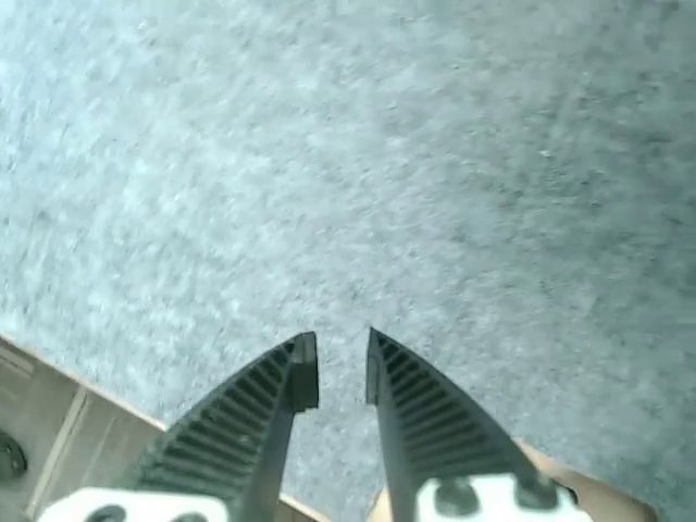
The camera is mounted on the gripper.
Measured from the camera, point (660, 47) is 8 inches away.
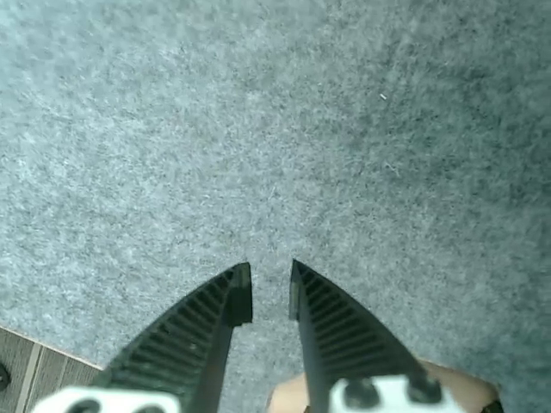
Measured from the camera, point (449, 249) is 8 inches away.
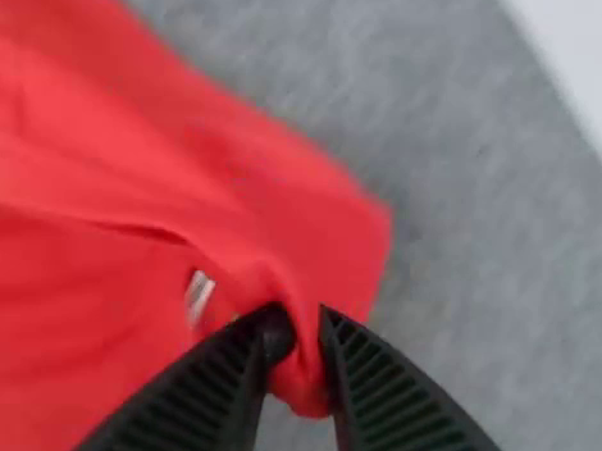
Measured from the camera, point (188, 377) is 4 inches away.
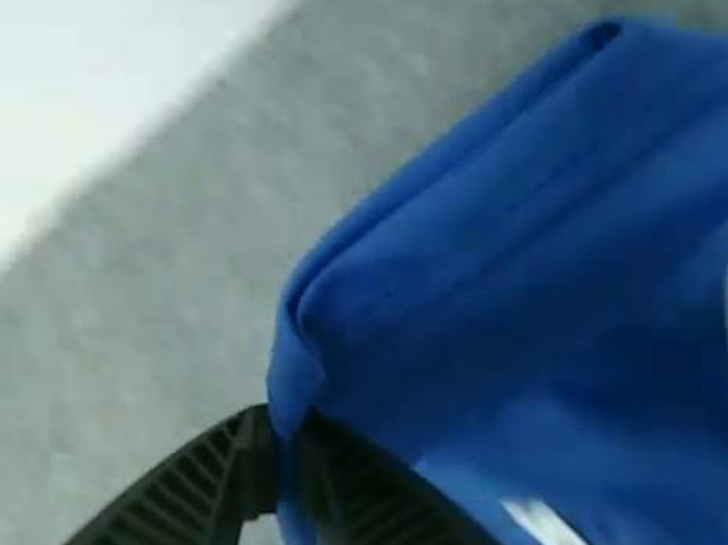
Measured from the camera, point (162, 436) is 11 inches away.
